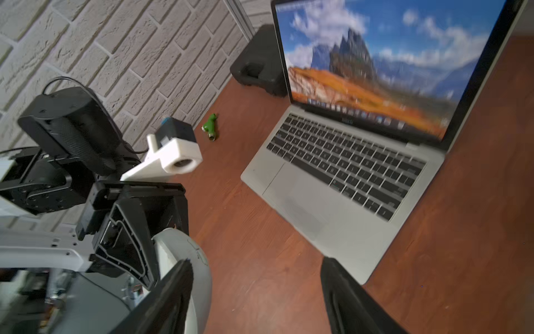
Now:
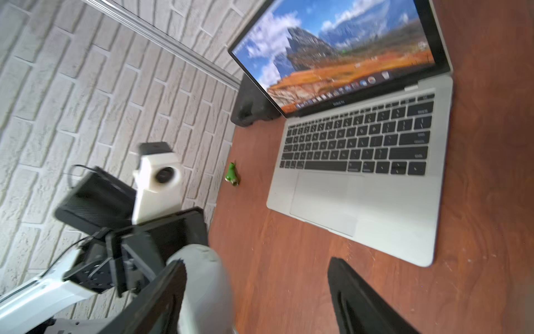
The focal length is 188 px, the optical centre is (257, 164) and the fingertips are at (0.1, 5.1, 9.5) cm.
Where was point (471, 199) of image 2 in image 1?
[409, 252]
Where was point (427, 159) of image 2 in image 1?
[396, 211]
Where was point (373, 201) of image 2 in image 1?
[340, 221]
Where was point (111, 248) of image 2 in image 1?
[95, 196]
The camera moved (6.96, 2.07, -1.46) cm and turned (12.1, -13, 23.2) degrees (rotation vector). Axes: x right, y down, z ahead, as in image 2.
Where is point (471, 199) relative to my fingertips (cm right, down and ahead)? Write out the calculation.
In image 1: (409, 252)
Lens distortion: small
With the camera's turn undone = (409, 252) rotated by (-12.1, 13, -23.2) degrees = (569, 230)
Shift in x = 569 - 471 = 98 px
Pixels from centre = 569 - 257 = 312 px
Depth = (focal length × move right - pixels from centre × move ahead) / shift = (188 × 6.96 - 312 × (-1.46)) / 98 = (1308.48 - (-455.52)) / 98 = 1764 / 98 = 18.0 cm
Right of the camera ≈ 20.6 cm
Down from the camera ≈ 3.2 cm
Offset = (right, down, depth) - fingertips = (20.6, 3.2, 18.0) - (0.1, 5.1, 9.5) = (20.5, -1.9, 8.5) cm
Between the fingers? no
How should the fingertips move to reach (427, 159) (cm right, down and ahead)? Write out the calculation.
In image 1: (396, 211)
Lens distortion: small
With the camera's turn undone = (396, 211) rotated by (-12.1, 13, -23.2) degrees = (507, 183)
Shift in x = 507 - 427 = 80 px
Pixels from centre = 507 - 257 = 250 px
Depth = (focal length × move right - pixels from centre × move ahead) / shift = (188 × 6.96 - 250 × (-1.46)) / 80 = (1308.48 - (-365)) / 80 = 1673.48 / 80 = 20.9 cm
Right of the camera ≈ 19.1 cm
Down from the camera ≈ -0.4 cm
Offset = (right, down, depth) - fingertips = (19.1, -0.4, 20.9) - (0.1, 5.1, 9.5) = (19.0, -5.5, 11.4) cm
Between the fingers? no
